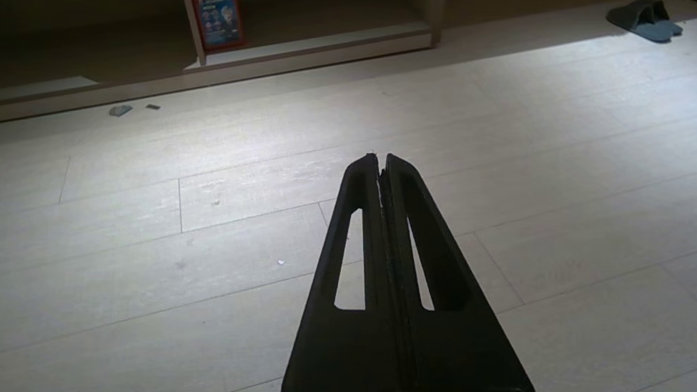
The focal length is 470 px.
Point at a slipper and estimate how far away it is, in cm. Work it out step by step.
Location: (641, 16)
Endpoints: (623, 6), (681, 32)
Size in pixels = sqrt((681 - 623)^2 + (32 - 6)^2) = 64 px
Real size ≈ 22.1 cm
Depth = focal length * real size / size in pixels = 470 * 22.1 / 64 = 162.3 cm
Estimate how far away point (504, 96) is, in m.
1.406
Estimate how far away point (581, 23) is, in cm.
177.9
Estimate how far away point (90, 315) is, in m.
0.871
